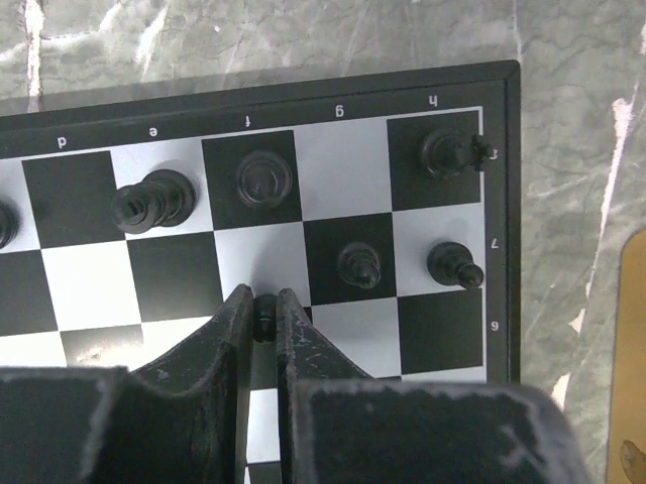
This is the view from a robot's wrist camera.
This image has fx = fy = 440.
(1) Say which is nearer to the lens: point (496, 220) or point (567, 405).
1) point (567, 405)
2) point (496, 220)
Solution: 2
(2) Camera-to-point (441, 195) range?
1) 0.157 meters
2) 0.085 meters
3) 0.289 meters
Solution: 1
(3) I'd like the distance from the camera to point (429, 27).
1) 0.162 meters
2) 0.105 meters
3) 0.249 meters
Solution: 1
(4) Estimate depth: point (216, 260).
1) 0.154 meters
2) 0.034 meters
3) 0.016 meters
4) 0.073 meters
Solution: 1
